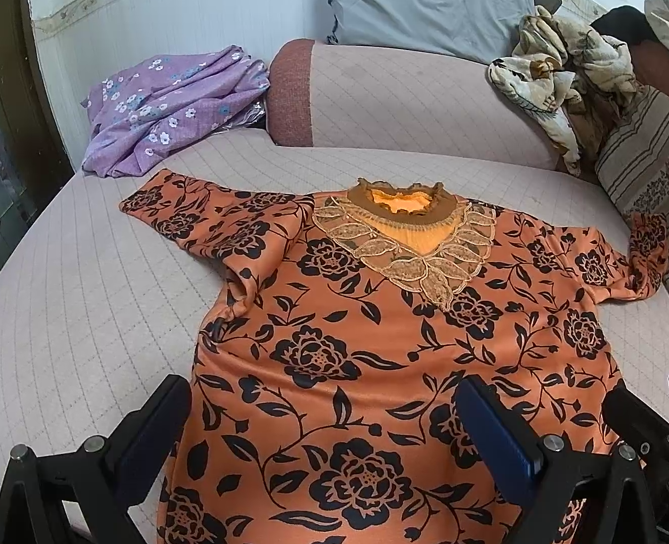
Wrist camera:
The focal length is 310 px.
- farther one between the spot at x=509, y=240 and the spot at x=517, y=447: The spot at x=509, y=240
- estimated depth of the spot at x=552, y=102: 53 cm
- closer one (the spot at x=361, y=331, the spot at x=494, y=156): The spot at x=361, y=331
